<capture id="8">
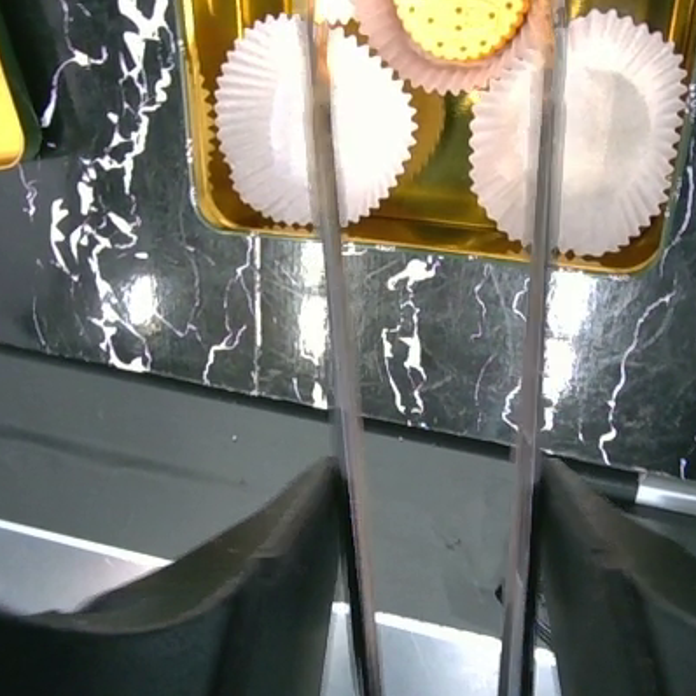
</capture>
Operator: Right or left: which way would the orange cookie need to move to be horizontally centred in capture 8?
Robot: left
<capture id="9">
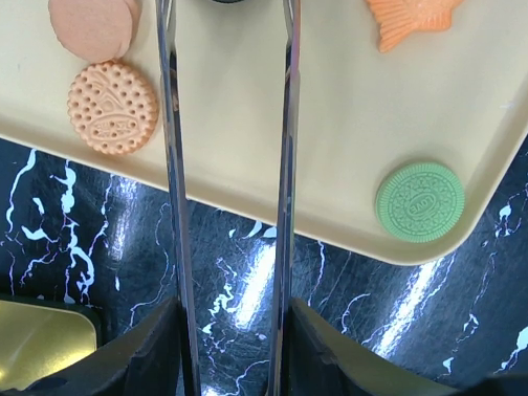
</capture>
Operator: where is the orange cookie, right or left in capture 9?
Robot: left
